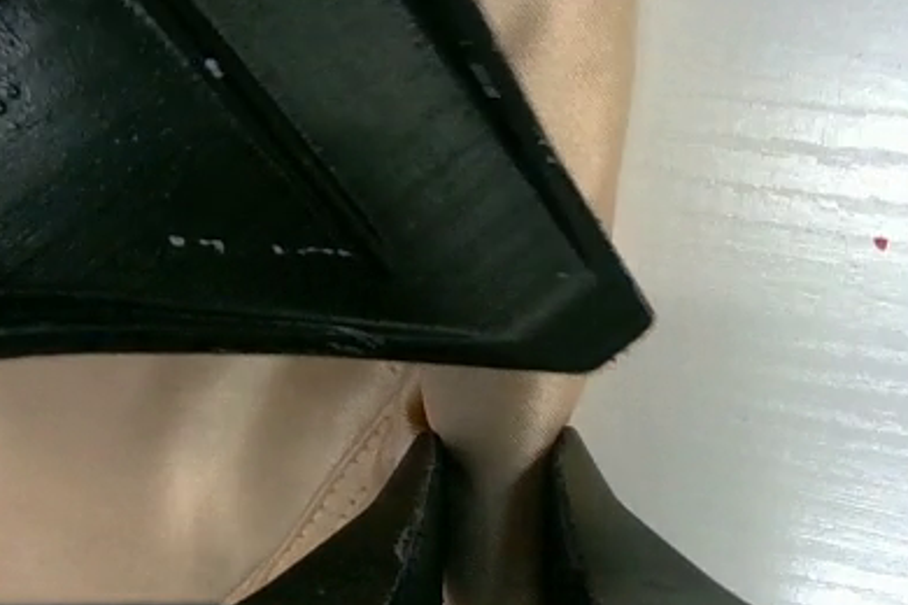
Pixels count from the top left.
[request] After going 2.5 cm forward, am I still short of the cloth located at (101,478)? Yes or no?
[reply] No.
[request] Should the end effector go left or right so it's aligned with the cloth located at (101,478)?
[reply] Left.
